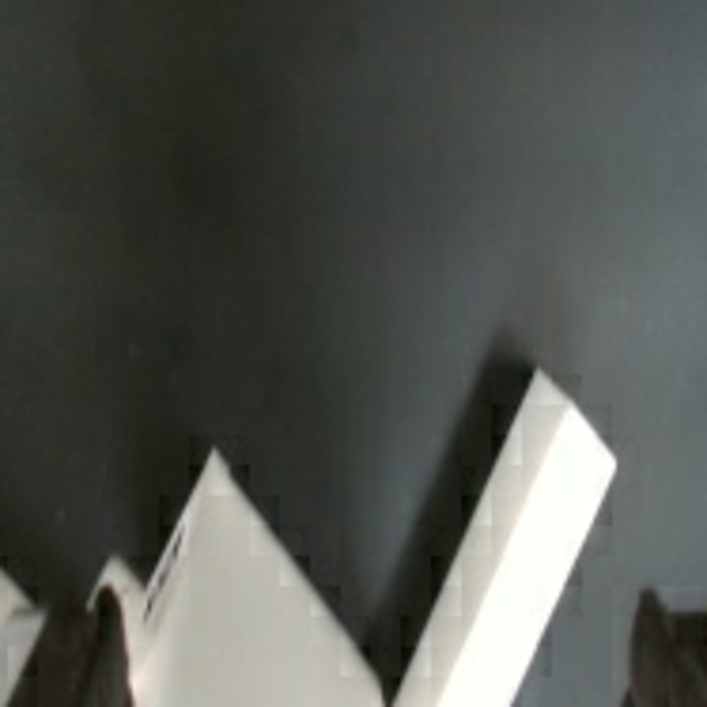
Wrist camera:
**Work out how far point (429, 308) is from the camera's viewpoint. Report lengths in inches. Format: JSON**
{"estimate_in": 8.8}

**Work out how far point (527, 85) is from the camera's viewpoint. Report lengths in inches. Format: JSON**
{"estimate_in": 8.6}

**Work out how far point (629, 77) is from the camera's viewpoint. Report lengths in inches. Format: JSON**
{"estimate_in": 8.7}

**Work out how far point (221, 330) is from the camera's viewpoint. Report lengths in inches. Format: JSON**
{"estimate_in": 8.6}

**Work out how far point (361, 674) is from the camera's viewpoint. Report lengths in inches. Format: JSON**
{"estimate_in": 9.0}

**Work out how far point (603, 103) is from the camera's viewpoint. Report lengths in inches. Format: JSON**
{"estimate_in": 8.7}

